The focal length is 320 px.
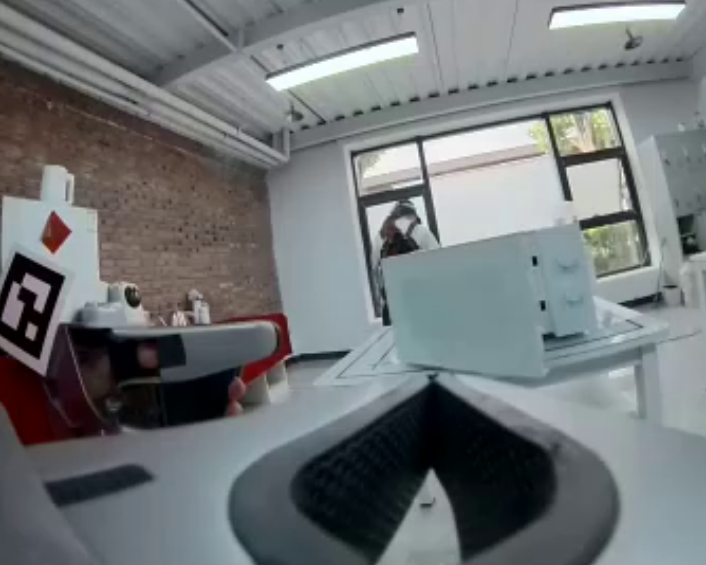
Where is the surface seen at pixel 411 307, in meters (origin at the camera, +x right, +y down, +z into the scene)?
(0.122, 0.056, 0.681)

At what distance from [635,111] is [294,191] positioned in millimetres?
4473

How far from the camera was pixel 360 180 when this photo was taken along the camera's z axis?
3.98 meters

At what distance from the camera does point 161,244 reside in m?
2.69

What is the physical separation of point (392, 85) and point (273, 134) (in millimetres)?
1679

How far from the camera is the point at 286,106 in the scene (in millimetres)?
3207

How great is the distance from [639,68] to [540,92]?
142.0 cm

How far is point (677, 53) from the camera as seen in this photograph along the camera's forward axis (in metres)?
1.91

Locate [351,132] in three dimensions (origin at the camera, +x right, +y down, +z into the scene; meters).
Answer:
(-0.067, -1.786, 3.598)

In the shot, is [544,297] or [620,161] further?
[620,161]

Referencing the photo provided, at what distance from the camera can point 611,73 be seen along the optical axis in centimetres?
241.0

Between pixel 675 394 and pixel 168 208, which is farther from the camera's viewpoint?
pixel 168 208

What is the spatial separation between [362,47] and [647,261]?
12.760 ft

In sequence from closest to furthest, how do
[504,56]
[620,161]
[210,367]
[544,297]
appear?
[210,367] → [544,297] → [504,56] → [620,161]

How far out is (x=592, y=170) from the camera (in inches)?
116.12

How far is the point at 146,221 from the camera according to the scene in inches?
100.05

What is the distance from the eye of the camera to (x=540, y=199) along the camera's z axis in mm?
3209

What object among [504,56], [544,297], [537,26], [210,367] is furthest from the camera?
[504,56]

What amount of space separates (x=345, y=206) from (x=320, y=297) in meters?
1.18

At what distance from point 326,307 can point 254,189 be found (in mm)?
1734

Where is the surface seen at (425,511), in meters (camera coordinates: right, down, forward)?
(0.255, 0.972, 1.225)

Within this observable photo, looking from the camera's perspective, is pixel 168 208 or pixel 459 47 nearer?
pixel 459 47

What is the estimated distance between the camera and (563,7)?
52.27 inches
